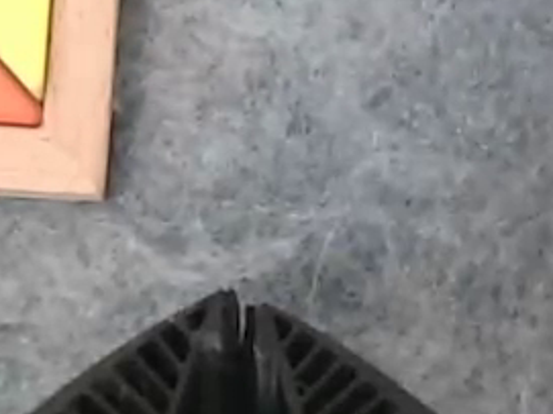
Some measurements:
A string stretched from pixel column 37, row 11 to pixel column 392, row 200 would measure 6.2 centimetres.
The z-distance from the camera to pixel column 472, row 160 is 15.0 centimetres.
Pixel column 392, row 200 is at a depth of 14.7 centimetres.
